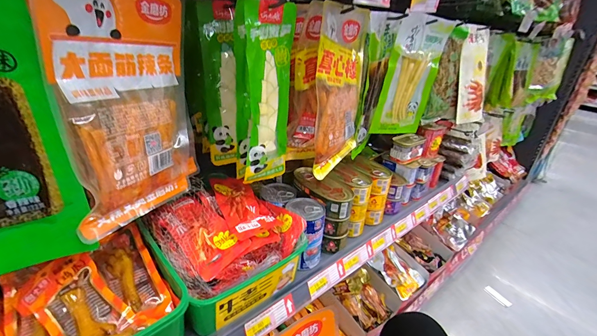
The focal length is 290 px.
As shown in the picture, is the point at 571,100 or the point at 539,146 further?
the point at 539,146

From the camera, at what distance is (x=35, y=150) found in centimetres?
26.6

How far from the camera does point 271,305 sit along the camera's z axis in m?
0.47

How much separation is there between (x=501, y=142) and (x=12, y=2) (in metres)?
1.94

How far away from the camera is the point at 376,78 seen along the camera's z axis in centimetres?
58.2

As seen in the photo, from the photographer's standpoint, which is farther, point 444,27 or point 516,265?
point 516,265

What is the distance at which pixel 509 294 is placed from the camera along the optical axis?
122.2 cm

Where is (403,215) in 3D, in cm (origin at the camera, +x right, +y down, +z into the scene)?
(26.8, 12.0, 74.2)

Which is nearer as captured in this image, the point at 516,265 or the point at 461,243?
the point at 461,243

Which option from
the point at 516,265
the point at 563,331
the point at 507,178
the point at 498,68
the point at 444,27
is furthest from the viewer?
the point at 507,178

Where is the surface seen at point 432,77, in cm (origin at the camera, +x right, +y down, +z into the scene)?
(32.1, -21.8, 70.2)

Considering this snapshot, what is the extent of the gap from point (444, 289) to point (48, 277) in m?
1.21

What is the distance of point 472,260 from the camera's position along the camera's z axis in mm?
1327

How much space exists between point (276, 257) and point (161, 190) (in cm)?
19.6

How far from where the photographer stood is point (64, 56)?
0.821ft

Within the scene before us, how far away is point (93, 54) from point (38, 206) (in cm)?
16.0

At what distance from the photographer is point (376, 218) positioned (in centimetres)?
67.4

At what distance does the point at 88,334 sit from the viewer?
0.31 meters

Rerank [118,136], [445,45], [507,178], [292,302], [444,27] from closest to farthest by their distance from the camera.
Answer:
[118,136], [292,302], [444,27], [445,45], [507,178]

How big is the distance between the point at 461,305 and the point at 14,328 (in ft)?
4.19

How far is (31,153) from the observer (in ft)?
0.87

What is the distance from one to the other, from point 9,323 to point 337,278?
0.47 metres

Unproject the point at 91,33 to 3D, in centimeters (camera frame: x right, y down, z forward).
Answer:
(-19.3, -12.5, 26.7)
